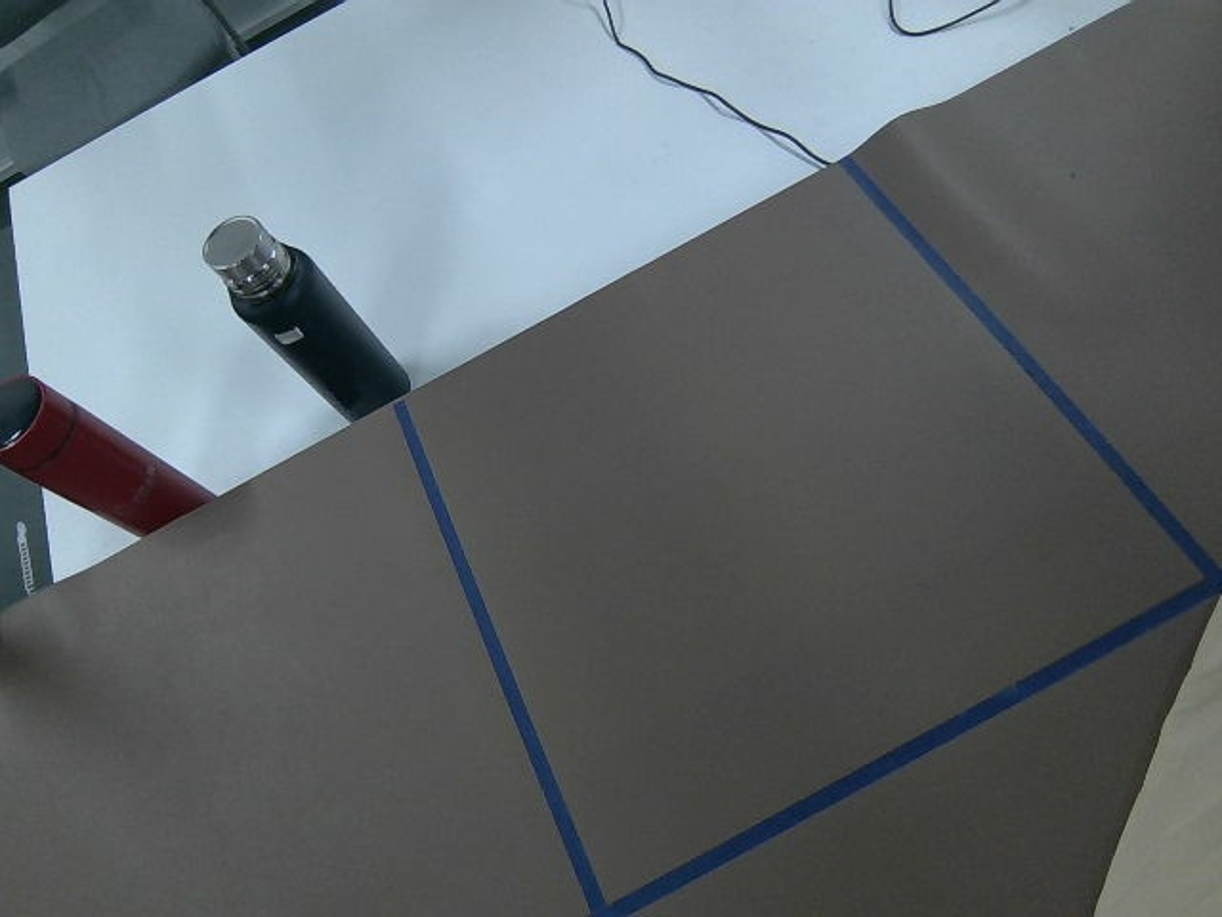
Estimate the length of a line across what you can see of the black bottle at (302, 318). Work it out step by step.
Real size ≈ 6.5 cm
Edge pixels: (273, 347), (333, 288)
Size in the image = √((333 − 273)² + (347 − 288)²) = 84 px
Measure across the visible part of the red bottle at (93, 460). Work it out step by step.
Real size ≈ 6.0 cm
Edge pixels: (69, 499), (114, 428)
Size in the image = √((114 − 69)² + (499 − 428)²) = 84 px
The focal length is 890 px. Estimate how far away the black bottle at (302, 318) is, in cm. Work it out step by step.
Depth = focal length × real size ÷ size in the image = 890 × 6.5 ÷ 84 = 68.9 cm
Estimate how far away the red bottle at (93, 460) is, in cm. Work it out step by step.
Depth = focal length × real size ÷ size in the image = 890 × 6.0 ÷ 84 = 63.6 cm
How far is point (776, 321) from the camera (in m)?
0.649
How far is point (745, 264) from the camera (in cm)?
67.7
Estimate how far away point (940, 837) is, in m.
0.483
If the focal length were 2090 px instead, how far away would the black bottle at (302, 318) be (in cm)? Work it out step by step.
Depth = focal length × real size ÷ size in the image = 2090 × 6.5 ÷ 84 = 161.7 cm
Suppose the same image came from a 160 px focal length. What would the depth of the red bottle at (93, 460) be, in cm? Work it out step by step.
Depth = focal length × real size ÷ size in the image = 160 × 6.0 ÷ 84 = 11.4 cm
